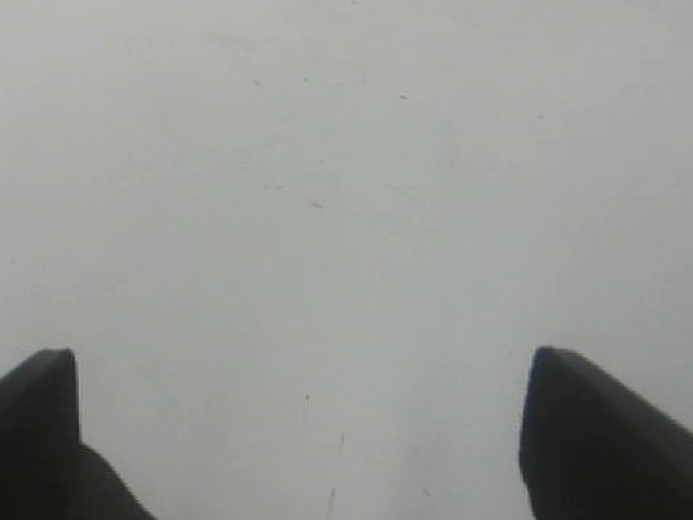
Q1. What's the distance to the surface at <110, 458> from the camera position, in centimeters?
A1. 35.5 cm

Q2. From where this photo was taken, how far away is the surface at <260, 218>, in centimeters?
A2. 39.6 cm

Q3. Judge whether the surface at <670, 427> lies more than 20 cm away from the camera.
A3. no

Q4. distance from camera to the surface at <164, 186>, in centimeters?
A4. 40.0 cm

